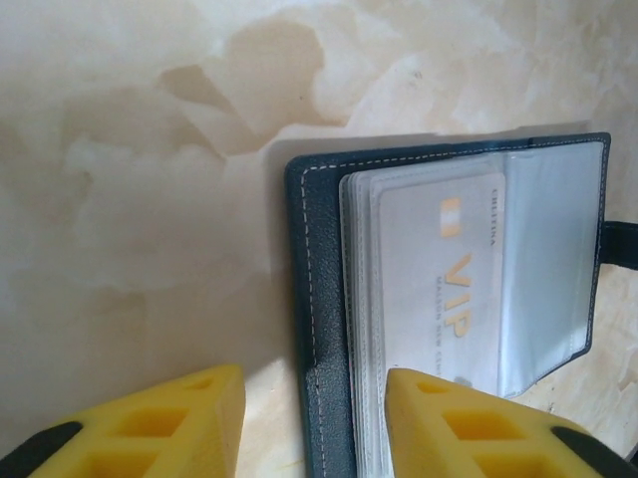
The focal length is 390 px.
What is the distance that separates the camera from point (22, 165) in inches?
2.67

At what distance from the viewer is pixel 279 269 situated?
0.326 feet

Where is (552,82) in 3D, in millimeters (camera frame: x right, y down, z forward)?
(95, -63, 153)

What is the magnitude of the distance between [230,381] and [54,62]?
0.223 feet

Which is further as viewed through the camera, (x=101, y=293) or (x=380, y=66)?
(x=380, y=66)

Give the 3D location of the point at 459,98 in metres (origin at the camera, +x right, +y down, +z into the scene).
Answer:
(0.047, -0.046, 0.125)

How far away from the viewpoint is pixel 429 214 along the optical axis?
0.356 ft

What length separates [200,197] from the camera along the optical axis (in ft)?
0.281

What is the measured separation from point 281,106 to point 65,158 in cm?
4.7

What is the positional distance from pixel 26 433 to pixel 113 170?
53 millimetres

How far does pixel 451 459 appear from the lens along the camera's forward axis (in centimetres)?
5.5

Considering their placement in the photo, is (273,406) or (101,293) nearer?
(101,293)

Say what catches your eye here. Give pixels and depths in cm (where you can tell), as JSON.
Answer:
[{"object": "pale card", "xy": [439, 289], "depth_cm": 11.5}, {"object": "card holder", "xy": [317, 299], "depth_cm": 9.8}, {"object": "clear sleeves", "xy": [538, 259]}]

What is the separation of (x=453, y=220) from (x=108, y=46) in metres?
0.094

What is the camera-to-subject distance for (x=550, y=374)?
0.637 ft

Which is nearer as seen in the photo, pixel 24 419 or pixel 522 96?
pixel 24 419

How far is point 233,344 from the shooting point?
0.096m

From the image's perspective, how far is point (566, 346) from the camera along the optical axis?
17.8 centimetres
